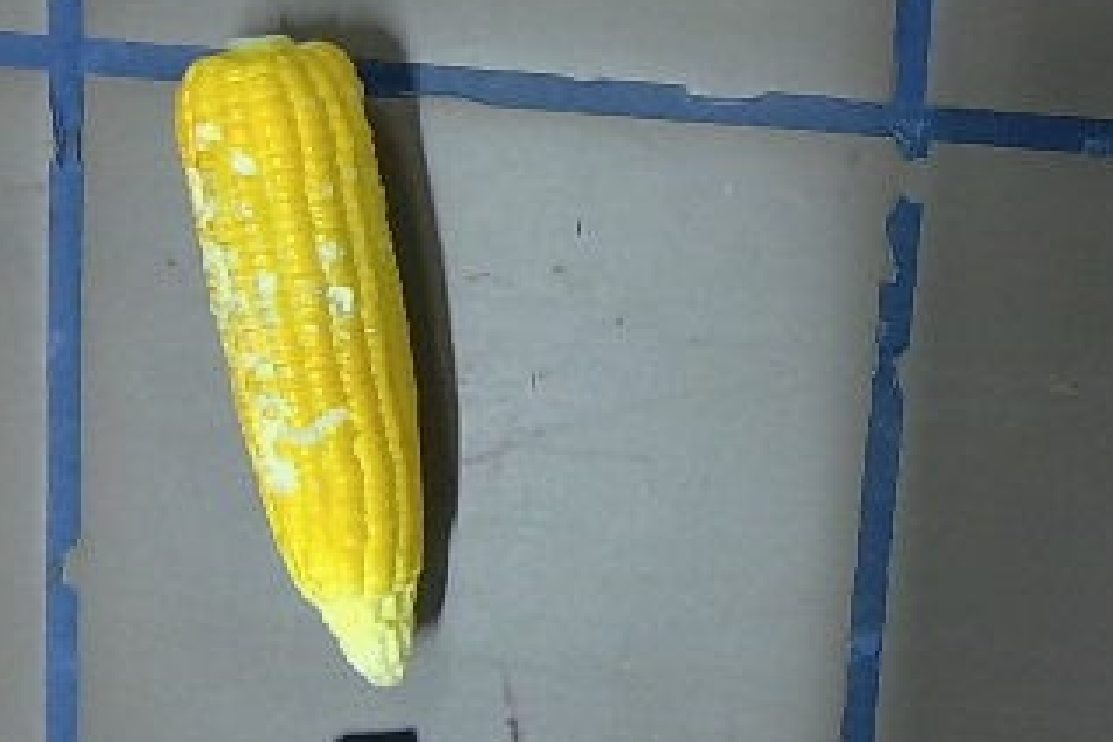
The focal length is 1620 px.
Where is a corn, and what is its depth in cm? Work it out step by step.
Pixel: (274, 141)
Edges: (255, 44), (386, 685)
Size in pixels = sqrt((386 - 255)^2 + (685 - 44)^2) = 654 px
True size: about 18.1 cm
Distance from the camera = focal length * true size / size in pixels = 1620 * 18.1 / 654 = 44.8 cm
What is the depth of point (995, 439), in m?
0.461
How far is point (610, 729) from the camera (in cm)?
48.0
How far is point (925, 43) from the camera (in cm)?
44.4
